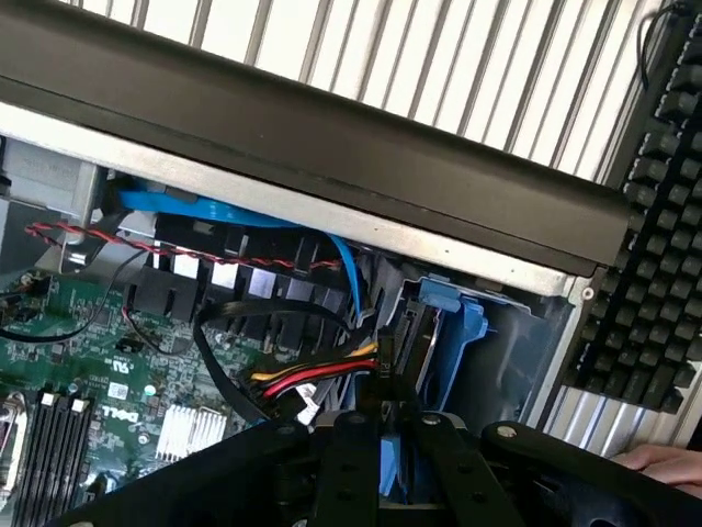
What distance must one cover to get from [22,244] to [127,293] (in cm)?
6.3

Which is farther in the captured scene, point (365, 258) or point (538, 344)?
point (365, 258)

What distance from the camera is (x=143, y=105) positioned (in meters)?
0.14

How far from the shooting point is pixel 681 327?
1.086ft

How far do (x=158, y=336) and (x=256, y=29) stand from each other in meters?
0.23

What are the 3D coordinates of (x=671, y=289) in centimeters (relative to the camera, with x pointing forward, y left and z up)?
(32.3, -24.3, -1.6)

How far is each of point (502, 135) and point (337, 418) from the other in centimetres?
28.8

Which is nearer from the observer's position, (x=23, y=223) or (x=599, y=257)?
(x=599, y=257)

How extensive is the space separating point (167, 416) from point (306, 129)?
0.849 feet

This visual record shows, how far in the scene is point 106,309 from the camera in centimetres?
30.8

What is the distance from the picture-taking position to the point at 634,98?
0.33m

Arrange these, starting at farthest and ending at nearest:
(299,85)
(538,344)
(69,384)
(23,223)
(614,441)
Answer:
(614,441) > (69,384) > (23,223) > (538,344) > (299,85)

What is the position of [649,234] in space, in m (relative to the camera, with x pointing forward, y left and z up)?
(0.316, -0.221, 0.025)

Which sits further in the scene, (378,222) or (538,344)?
(538,344)

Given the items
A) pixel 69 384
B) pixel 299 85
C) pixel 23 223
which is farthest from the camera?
pixel 69 384

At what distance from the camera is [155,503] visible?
2.94 inches

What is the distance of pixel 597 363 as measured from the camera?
327 millimetres

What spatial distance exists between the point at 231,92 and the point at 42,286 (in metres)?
0.24

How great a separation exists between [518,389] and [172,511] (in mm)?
170

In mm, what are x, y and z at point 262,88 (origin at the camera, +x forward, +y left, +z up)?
(150, 31, 63)

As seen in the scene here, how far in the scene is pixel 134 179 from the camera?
17.6 cm

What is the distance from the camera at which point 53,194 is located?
215mm

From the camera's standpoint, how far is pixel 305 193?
0.16 metres
